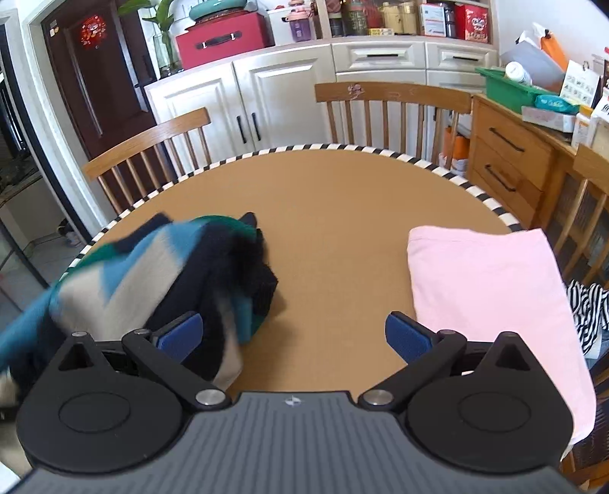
how far away is the folded pink garment from the camera in this shot
Give it in mm. If something is missing from the image, reply 'None'.
271 mm
Along the viewing direction, how far away is the point at [146, 127] in mm?
1659 mm
Point to the table, then give the depth in mm. If something is missing from the image, reply 'None'.
[335, 213], 457 mm
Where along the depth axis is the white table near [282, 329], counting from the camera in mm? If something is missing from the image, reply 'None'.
None
